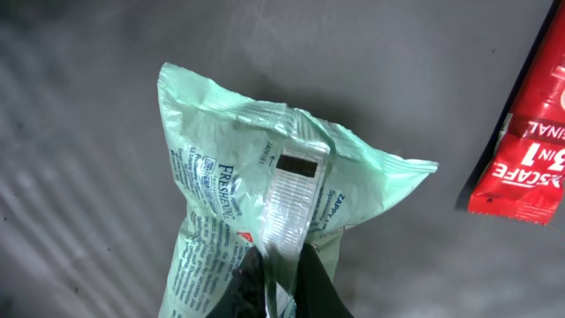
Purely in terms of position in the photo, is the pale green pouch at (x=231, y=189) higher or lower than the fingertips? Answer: higher
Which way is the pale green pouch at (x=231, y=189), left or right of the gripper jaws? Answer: left
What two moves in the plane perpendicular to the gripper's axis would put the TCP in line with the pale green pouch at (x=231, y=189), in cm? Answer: 1.6 left, 2.2 up
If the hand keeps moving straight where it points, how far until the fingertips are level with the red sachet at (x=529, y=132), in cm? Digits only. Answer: 2.2
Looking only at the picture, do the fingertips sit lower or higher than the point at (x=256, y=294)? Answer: higher
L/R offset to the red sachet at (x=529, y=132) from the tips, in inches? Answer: 3.4 right
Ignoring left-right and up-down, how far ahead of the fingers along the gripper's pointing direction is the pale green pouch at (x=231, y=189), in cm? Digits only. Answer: 0.9
